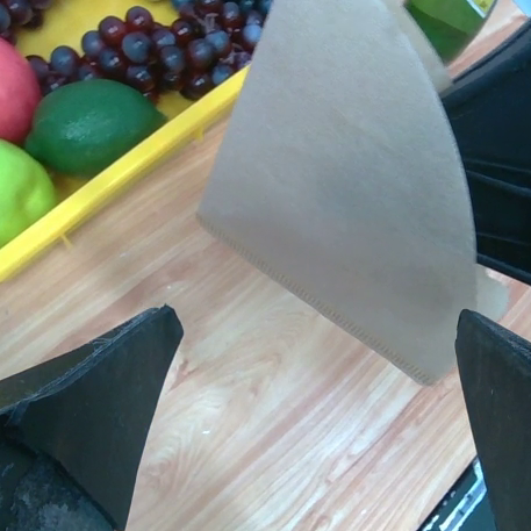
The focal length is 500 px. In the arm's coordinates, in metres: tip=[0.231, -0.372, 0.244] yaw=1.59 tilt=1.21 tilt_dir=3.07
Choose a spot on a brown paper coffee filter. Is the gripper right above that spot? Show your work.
Brown paper coffee filter: at (336, 202)
Spot straight below the gripper: (233, 379)
Error right in the image: about 0.007 m
Error up in the image: about 0.036 m
Image right, in the arm's axes = (cos(yaw), sin(yaw)) = (cos(1.59), sin(1.59)) = (-0.019, 1.000)
Image up, in the arm's axes = (-sin(yaw), cos(yaw)) = (-1.000, -0.019)
Move = error right * image right + error up * image up = 0.007 * (-0.019, 1.000) + 0.036 * (-1.000, -0.019) = (-0.036, 0.006) m
Target = tip + move = (0.231, -0.372) + (-0.036, 0.006) = (0.195, -0.366) m
Distance to move = sqrt((-0.036)^2 + 0.006^2) = 0.036 m
Lined up (within 0.02 m)? 0.036 >= 0.02, so no
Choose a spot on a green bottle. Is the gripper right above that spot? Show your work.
Green bottle: at (449, 5)
Spot straight below the gripper: (233, 379)
Error right in the image: about 0.139 m
Error up in the image: about 0.278 m
Image right, in the arm's axes = (cos(yaw), sin(yaw)) = (cos(1.59), sin(1.59)) = (-0.019, 1.000)
Image up, in the arm's axes = (-sin(yaw), cos(yaw)) = (-1.000, -0.019)
Move = error right * image right + error up * image up = 0.139 * (-0.019, 1.000) + 0.278 * (-1.000, -0.019) = (-0.281, 0.134) m
Target = tip + move = (0.231, -0.372) + (-0.281, 0.134) = (-0.050, -0.238) m
Distance to move = sqrt((-0.281)^2 + 0.134^2) = 0.311 m
Lined up (within 0.02 m)? 0.311 >= 0.02, so no
